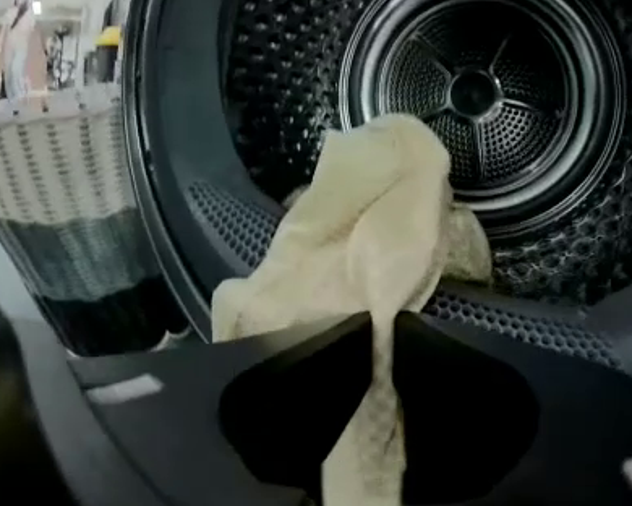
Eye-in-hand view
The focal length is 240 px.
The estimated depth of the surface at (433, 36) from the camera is 310 mm.
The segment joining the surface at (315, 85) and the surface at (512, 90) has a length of 373 mm.
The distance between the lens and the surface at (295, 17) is 275 mm.
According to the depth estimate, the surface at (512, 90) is 275 mm from the camera.
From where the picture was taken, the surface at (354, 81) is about 428 mm away.
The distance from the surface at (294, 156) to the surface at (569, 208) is 500 mm.
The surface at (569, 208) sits 278 mm from the camera.
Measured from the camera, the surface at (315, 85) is 387 mm away.
